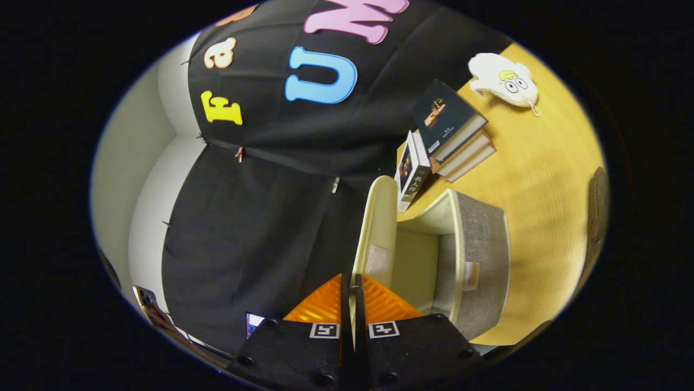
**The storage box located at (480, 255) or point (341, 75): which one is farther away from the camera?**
point (341, 75)

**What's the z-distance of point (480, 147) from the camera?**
28.3 centimetres

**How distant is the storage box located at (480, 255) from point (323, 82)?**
76.8 centimetres

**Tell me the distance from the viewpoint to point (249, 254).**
84.1 centimetres

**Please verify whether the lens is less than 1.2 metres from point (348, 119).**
yes

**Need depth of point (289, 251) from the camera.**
90.8 centimetres

